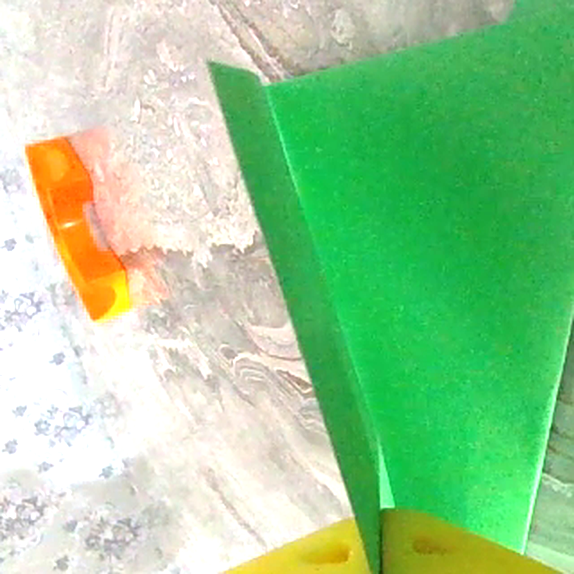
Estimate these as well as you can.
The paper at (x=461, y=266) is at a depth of 10.2 centimetres.
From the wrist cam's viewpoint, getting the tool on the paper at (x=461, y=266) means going up.
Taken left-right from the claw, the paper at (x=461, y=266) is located 1.2 centimetres to the right.
